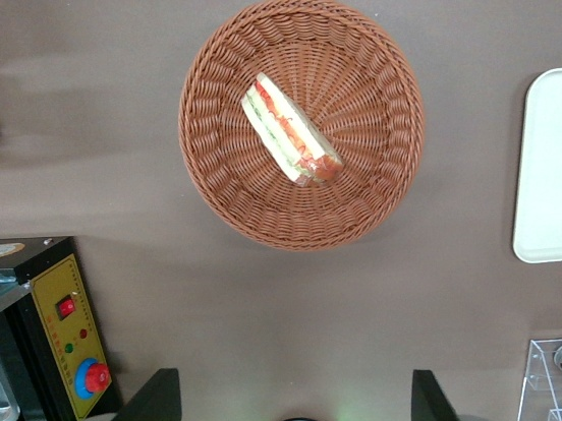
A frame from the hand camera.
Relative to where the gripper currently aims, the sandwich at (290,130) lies 3 cm left and 13 cm up.
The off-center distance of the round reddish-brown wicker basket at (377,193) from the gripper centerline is 8 cm right.
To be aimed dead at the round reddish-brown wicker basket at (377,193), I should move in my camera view up.
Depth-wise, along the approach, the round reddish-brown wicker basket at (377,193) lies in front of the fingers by 37 cm.
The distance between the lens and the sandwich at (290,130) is 42 cm.
